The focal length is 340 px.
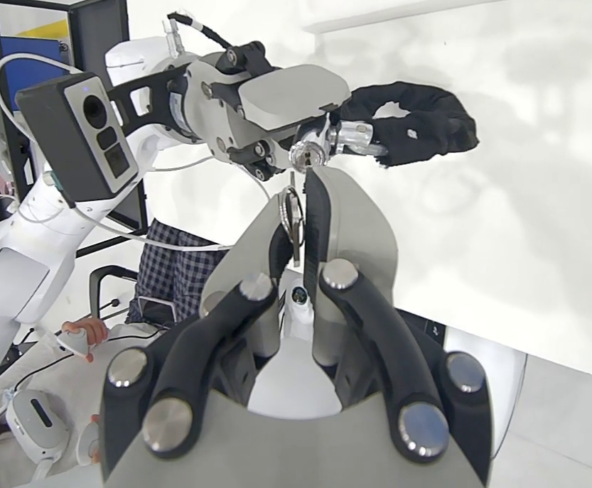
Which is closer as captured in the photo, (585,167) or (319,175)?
(319,175)

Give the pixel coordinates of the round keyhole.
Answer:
(305, 155)

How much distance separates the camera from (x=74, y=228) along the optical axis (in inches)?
15.08

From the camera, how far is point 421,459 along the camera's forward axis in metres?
0.058

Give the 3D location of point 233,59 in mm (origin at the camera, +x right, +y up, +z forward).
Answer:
(-40, 113, 196)

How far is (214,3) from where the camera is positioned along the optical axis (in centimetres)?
48.0

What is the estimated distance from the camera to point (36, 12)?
179.9 cm

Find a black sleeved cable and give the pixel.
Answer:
(426,121)

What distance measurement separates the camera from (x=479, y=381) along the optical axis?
0.072m

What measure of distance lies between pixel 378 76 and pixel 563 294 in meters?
0.321

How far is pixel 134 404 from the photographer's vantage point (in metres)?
0.070

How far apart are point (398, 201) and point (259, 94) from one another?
0.295 meters

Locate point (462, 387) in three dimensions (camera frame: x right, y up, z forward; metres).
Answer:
(0.034, -0.029, 0.071)

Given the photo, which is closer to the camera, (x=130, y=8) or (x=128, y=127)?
(x=128, y=127)

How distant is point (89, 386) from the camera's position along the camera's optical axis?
80.4 centimetres

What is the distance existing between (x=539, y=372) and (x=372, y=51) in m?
1.055

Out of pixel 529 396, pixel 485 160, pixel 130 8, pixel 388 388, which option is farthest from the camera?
pixel 529 396

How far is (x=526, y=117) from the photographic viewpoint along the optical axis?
31.3cm

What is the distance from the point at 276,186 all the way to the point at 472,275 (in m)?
0.305
